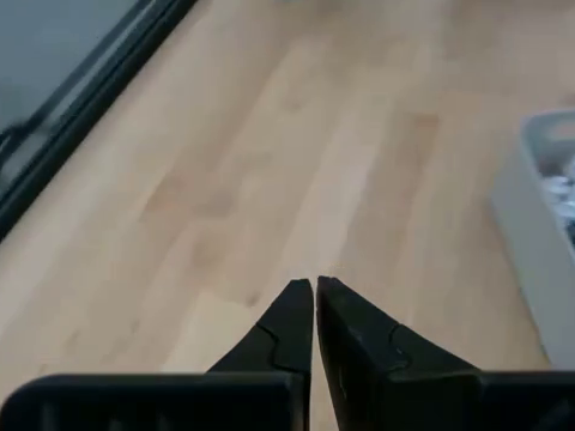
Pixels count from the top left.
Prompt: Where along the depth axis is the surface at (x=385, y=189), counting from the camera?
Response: Around 14.7 inches

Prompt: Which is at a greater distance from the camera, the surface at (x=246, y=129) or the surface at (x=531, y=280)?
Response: The surface at (x=246, y=129)

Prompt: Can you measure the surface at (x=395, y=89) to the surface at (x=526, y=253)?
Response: Around 8.8 inches

